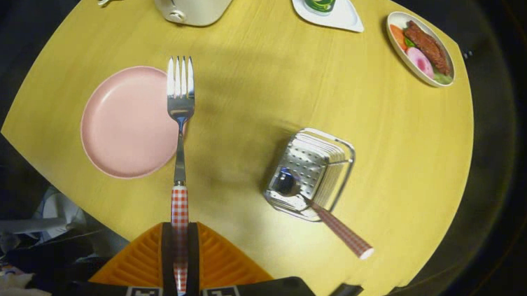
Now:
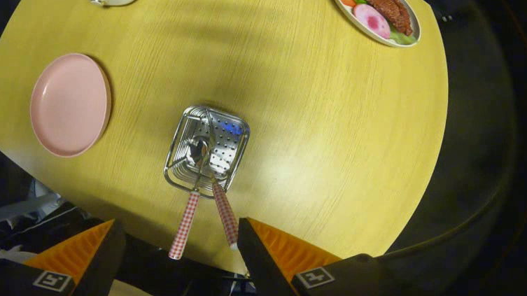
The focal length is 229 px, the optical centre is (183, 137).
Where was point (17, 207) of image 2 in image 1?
[20, 224]
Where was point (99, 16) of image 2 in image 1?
[171, 34]
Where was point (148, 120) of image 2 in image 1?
[225, 147]
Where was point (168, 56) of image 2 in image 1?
[250, 83]
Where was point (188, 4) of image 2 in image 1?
[267, 35]
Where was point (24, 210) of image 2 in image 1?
[27, 229]
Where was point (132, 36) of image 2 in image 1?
[210, 59]
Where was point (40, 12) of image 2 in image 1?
[99, 22]
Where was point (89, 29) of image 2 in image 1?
[159, 46]
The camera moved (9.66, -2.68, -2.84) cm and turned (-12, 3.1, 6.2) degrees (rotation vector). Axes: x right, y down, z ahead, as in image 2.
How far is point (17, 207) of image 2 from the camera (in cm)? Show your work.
In image 1: (20, 224)
Lens distortion: too large to triangulate
Depth ~ 117.1 cm
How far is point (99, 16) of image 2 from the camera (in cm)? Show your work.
In image 1: (171, 34)
Lens distortion: too large to triangulate
Depth ~ 38.1 cm
